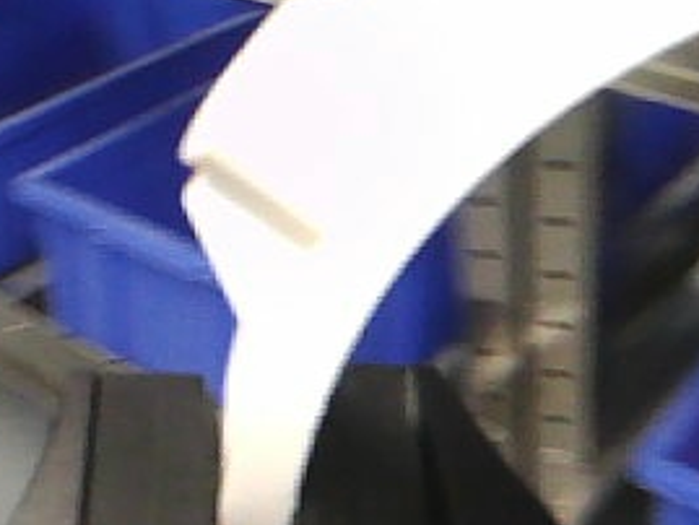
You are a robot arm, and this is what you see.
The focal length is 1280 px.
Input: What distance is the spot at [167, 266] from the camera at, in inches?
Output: 37.8 in
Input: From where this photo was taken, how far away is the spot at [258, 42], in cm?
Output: 11.6 cm
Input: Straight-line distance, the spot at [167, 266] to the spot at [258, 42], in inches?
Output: 33.7 in
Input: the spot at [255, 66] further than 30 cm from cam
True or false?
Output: false
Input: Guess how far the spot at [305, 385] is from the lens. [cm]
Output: 10.0 cm
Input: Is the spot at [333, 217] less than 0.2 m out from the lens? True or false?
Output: true
